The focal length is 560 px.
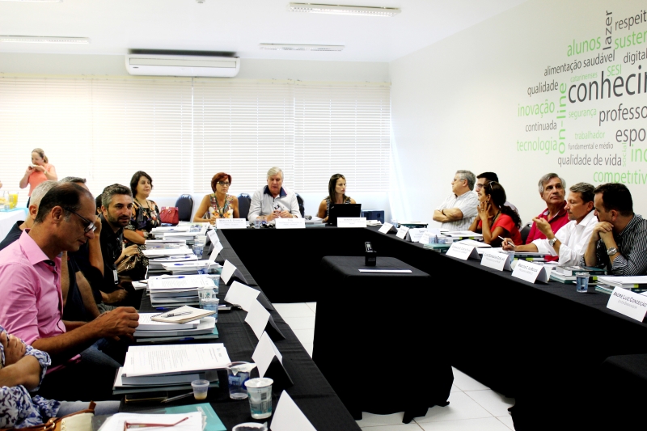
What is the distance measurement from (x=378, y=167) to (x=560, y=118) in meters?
4.47

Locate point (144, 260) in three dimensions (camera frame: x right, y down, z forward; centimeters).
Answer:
(-106, 27, 334)

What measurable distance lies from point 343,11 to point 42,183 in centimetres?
417

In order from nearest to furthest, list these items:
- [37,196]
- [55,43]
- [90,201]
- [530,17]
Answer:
[90,201] < [37,196] < [530,17] < [55,43]

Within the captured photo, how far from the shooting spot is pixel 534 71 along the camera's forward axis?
217 inches

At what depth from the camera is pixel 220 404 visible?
141cm

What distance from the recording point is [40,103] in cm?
843

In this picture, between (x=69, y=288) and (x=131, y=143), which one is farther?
(x=131, y=143)

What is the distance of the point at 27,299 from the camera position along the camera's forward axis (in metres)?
1.86

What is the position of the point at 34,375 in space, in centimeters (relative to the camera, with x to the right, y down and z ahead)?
(-78, 43, 151)

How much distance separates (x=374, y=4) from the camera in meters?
5.71

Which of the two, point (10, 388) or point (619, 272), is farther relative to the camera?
point (619, 272)

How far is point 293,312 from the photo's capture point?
5410 mm

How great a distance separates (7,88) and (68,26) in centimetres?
234

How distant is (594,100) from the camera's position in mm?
4770

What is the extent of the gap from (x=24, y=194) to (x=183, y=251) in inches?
246

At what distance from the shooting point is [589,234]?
3.54 metres

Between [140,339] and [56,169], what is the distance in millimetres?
7565

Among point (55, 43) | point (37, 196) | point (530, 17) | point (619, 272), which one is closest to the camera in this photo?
point (37, 196)

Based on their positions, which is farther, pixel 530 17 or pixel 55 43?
pixel 55 43

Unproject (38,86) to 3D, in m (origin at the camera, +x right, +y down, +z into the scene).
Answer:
(-4.26, -1.93, 8.41)

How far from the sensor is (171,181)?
8867mm

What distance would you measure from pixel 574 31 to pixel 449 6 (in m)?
1.34
